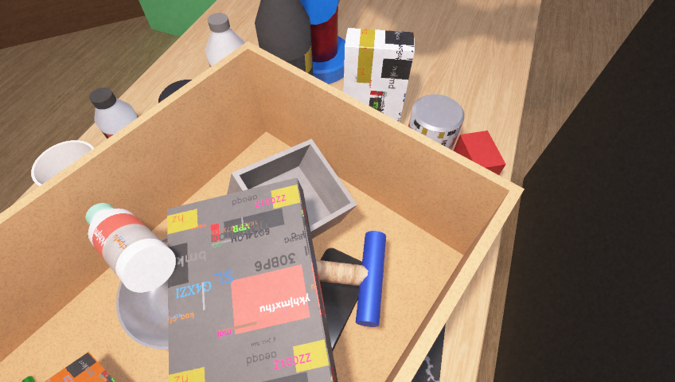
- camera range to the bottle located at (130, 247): 346 mm
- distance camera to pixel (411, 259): 531 mm
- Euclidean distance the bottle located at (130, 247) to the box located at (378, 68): 383 mm
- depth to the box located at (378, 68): 535 mm
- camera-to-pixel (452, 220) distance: 495 mm
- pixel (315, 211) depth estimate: 506 mm
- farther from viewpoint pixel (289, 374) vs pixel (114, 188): pixel (114, 188)
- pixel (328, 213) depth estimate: 511 mm
